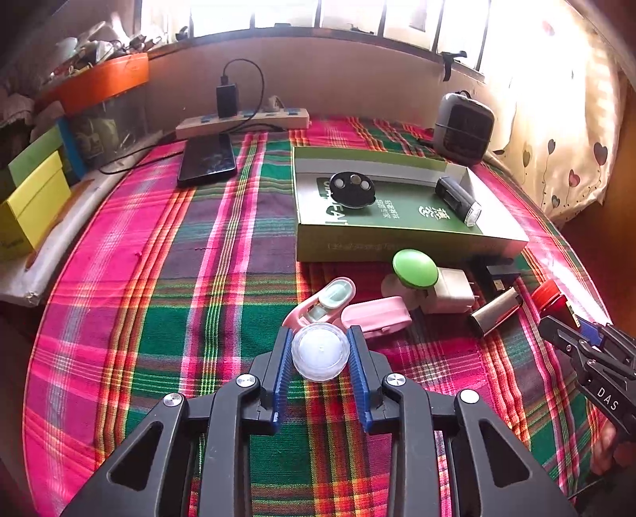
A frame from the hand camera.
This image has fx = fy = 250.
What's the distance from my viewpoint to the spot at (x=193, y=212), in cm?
About 21.9 cm.

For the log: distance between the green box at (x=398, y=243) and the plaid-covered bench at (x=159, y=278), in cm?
About 18.7 cm.

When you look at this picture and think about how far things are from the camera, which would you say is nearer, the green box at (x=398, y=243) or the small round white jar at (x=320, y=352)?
The small round white jar.

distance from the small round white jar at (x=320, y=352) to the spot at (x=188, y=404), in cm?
About 6.2 cm.

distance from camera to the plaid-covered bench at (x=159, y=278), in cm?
About 16.6 cm.

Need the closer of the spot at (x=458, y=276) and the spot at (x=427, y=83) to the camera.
The spot at (x=458, y=276).

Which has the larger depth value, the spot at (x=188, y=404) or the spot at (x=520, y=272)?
The spot at (x=520, y=272).

